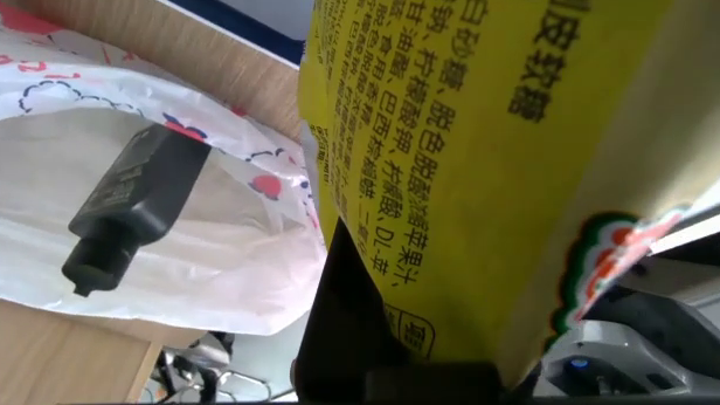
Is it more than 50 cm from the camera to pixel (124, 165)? No
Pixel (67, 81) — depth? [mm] 210 mm
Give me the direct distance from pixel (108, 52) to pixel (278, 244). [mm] 204 mm
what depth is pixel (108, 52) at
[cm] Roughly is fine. 24 cm
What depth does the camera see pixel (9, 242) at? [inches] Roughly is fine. 12 in
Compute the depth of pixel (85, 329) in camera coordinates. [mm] 586 mm
